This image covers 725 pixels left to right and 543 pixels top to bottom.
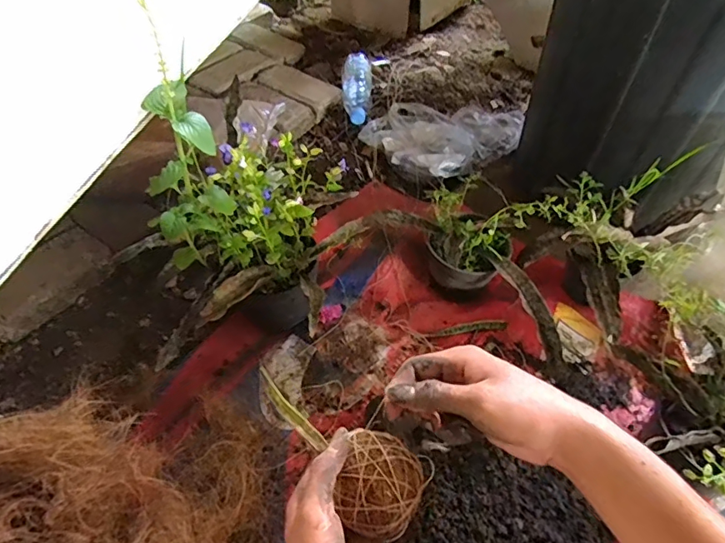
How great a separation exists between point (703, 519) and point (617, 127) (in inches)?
25.46

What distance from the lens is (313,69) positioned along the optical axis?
130.3 cm

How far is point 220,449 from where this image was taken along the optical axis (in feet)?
2.074

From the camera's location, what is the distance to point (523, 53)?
53.21 inches

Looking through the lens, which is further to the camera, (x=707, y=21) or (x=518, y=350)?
(x=518, y=350)

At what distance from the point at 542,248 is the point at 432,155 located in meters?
0.324

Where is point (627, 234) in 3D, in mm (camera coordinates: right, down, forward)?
(399, -56, 753)

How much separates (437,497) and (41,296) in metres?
0.667

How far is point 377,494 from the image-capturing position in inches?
13.03

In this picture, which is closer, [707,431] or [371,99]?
[707,431]

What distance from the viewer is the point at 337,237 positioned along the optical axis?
29.28 inches

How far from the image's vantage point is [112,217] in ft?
2.977

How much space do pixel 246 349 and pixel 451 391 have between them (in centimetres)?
51.7

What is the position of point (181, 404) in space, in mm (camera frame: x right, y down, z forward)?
(-249, 182, 685)

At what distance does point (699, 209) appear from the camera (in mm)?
775

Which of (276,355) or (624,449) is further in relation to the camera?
(276,355)

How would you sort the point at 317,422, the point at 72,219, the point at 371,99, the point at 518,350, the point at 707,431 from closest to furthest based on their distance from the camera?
the point at 707,431 → the point at 317,422 → the point at 518,350 → the point at 72,219 → the point at 371,99

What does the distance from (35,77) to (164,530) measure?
485 mm

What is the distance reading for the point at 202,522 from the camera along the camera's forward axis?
56.7 cm

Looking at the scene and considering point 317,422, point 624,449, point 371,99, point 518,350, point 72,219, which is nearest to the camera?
point 624,449

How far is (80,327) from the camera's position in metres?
0.816

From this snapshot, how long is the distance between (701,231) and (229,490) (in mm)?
792

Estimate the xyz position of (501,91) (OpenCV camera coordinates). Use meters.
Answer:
(0.359, -0.467, 1.293)
